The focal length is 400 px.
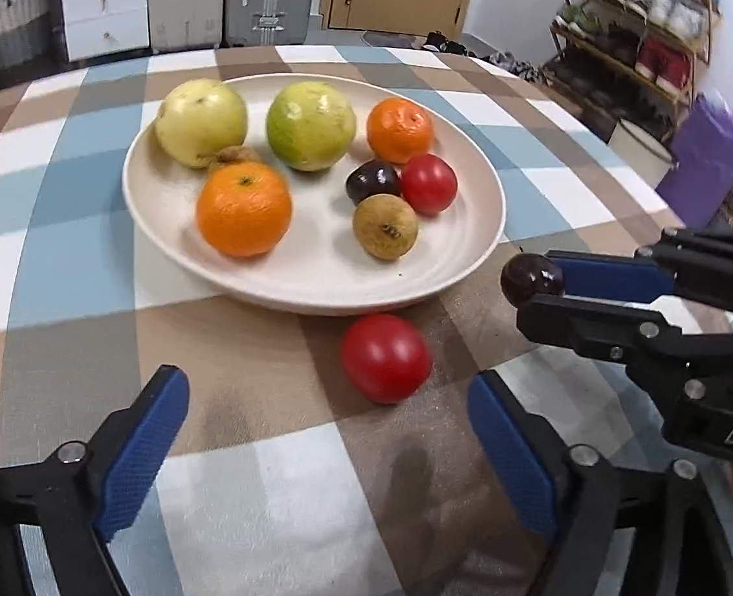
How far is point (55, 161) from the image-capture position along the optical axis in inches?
8.43

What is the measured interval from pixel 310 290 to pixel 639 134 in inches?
61.08

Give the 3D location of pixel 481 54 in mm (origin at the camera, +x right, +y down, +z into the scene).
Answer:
(790, -1551, 2166)

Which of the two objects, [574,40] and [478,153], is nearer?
[478,153]

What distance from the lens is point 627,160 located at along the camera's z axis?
45.28 inches

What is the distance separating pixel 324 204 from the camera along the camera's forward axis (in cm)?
23.1

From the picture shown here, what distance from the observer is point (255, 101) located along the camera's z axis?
27.0 cm

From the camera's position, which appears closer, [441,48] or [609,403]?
[609,403]

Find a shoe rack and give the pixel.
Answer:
[642, 30]

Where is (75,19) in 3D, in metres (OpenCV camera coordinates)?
(-1.227, -1.177, 1.037)

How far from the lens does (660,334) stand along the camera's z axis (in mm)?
103

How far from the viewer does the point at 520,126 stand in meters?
0.381

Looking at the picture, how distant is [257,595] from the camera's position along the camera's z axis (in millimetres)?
108

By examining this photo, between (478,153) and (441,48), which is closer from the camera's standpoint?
(478,153)

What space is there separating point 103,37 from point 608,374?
1.984m

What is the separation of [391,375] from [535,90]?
1.750 feet

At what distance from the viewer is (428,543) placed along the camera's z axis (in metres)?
0.133

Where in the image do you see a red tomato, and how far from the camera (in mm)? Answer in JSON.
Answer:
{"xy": [385, 356], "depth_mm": 148}

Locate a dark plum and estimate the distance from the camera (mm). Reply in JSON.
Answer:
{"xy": [531, 277], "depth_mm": 161}

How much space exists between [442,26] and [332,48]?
8.273ft

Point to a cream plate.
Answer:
(474, 239)
